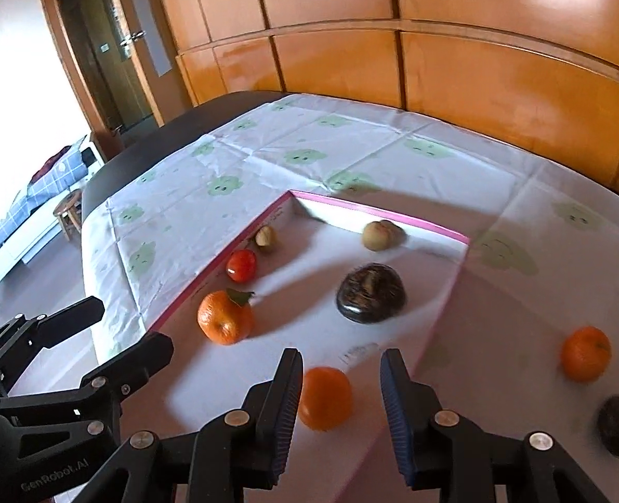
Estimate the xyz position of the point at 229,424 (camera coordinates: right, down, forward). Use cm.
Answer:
(-2.1, 4.3, 7.1)

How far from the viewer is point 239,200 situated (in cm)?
39.2

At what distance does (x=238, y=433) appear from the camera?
0.222ft

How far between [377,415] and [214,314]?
0.427 ft

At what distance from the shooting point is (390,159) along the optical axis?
0.377 metres

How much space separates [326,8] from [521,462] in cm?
67.5

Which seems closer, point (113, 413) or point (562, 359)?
point (113, 413)

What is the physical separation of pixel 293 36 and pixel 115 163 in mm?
536

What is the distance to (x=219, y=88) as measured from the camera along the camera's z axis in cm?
104.0

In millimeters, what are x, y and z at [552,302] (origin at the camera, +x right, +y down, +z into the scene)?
(192, 38, 198)

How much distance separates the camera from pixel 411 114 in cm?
46.9

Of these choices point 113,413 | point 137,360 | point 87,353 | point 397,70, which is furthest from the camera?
point 87,353

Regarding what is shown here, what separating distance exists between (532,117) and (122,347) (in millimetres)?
560

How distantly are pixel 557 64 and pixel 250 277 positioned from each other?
0.436 m

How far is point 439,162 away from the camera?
355mm

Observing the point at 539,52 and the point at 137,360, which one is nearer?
the point at 137,360

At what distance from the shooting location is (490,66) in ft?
1.095

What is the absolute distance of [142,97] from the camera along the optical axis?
332.5cm

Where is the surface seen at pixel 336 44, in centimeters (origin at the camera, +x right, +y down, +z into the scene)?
(4.1, -40.7, 53.1)

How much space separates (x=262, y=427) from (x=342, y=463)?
0.126 m

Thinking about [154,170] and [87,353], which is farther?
[87,353]

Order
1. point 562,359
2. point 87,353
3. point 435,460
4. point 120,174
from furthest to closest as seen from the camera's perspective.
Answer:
point 87,353, point 120,174, point 562,359, point 435,460

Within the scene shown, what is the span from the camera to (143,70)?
61.84 inches
